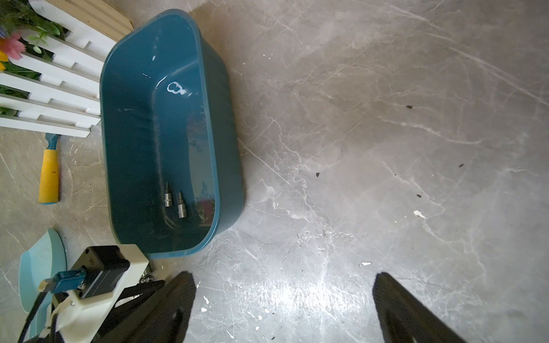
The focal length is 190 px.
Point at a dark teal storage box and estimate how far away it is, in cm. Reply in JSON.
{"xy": [166, 111], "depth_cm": 29.3}
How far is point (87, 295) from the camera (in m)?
0.17
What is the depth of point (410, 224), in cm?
18.5
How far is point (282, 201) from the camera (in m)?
0.23
